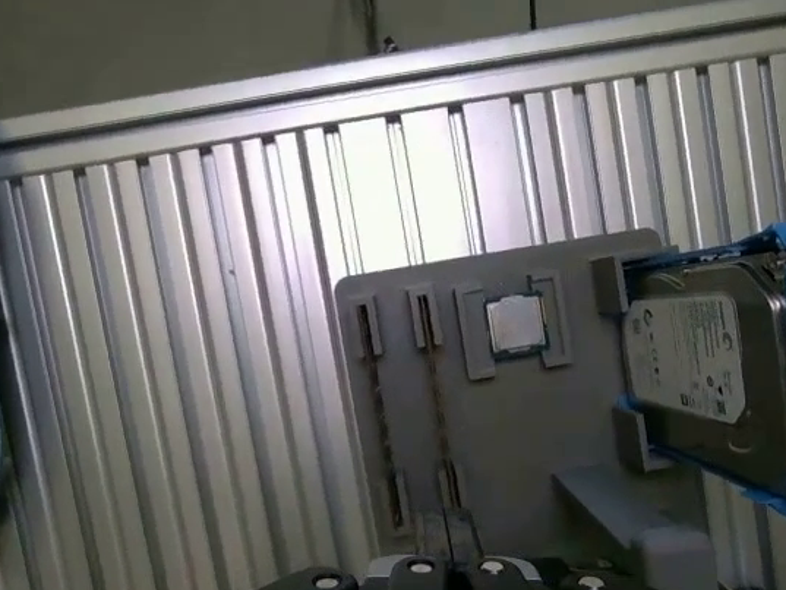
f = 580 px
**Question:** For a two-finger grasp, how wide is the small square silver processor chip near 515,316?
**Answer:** 34 mm

